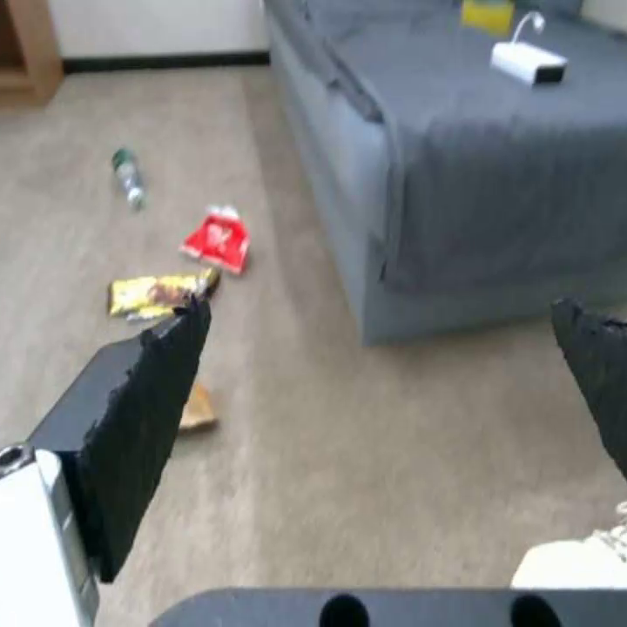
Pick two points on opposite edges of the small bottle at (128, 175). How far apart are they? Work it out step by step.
True size ≈ 14.4 cm
Edges: (119, 149), (139, 207)
Size in the image = √((139 − 119)² + (207 − 149)²) = 61 px
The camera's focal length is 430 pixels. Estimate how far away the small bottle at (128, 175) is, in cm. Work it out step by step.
Depth = focal length × true size / size in the image = 430 × 14.4 / 61 = 101.5 cm
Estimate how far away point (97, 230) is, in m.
0.97
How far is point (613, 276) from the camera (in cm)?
82.3
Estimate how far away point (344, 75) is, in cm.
69.0
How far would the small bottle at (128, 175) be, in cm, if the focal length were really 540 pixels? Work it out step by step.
Depth = focal length × true size / size in the image = 540 × 14.4 / 61 = 127.5 cm
